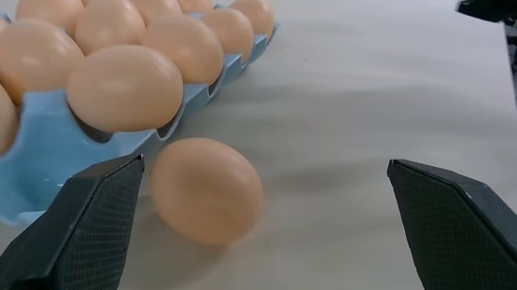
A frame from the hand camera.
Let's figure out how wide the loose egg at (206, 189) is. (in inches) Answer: I'd estimate 2in.
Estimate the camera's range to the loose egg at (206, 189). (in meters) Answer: Somewhere near 0.14m.
